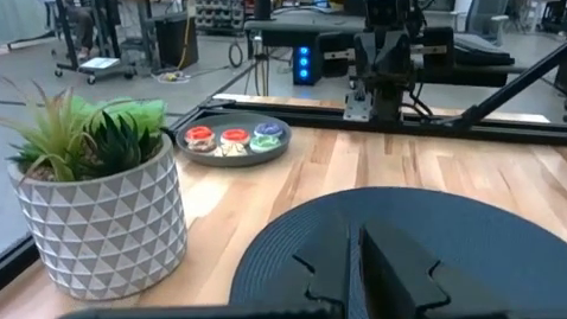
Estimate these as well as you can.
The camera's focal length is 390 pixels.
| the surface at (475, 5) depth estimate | 184 in |
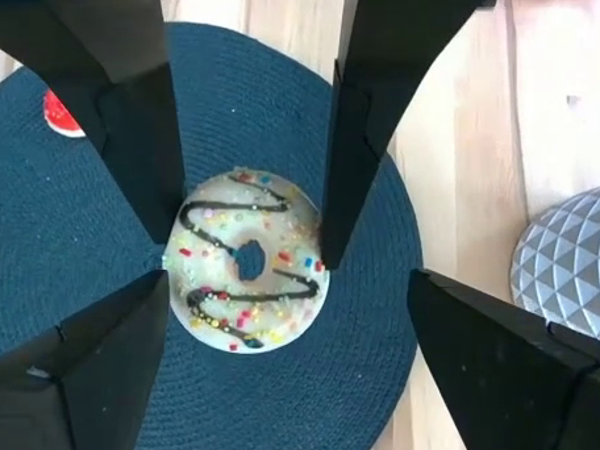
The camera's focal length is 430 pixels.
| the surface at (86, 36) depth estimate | 3 in |
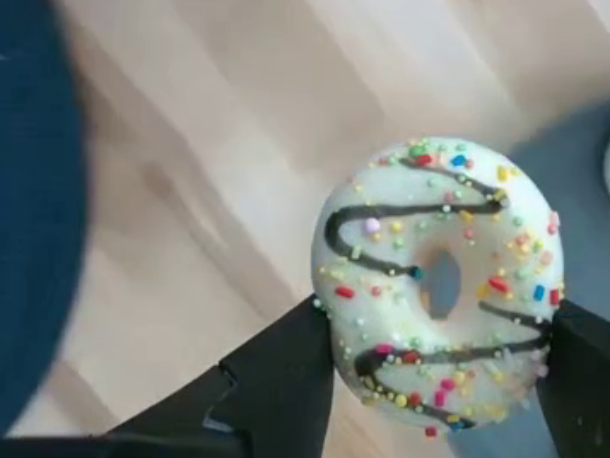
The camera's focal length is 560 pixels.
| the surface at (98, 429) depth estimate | 10 in |
